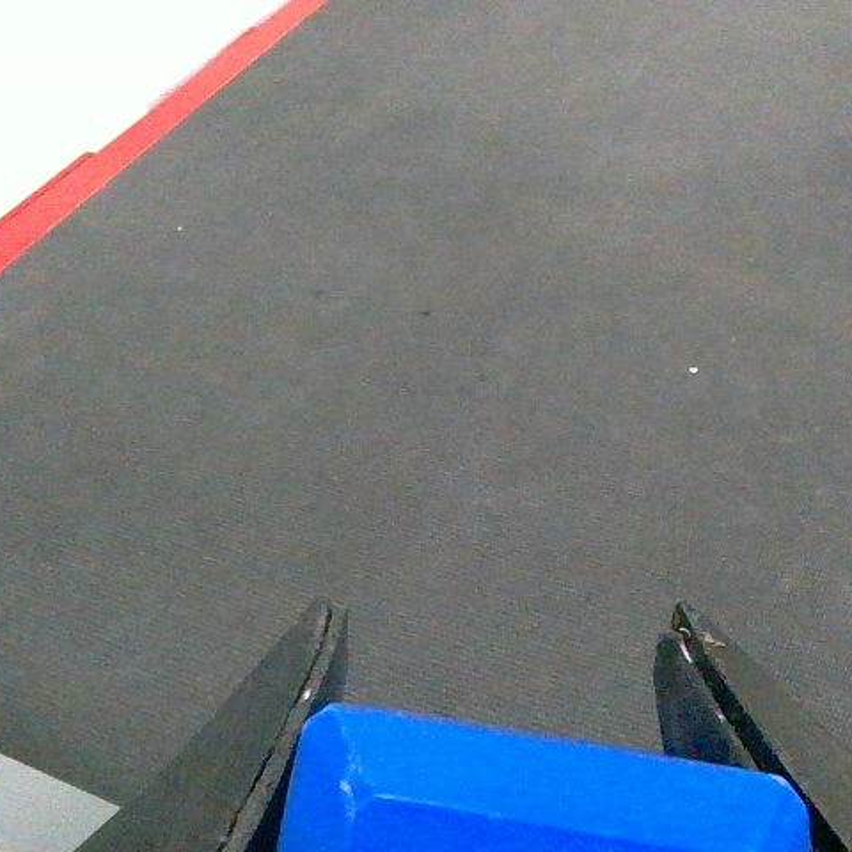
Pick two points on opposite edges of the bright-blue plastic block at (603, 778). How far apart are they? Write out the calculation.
Physical span ~ 4.6 cm
Edge pixels: (291, 778), (778, 778)
Span in pixels = 778 - 291 = 487 px
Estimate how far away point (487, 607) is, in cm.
29.3
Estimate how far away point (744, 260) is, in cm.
43.8
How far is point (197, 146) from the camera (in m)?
0.570
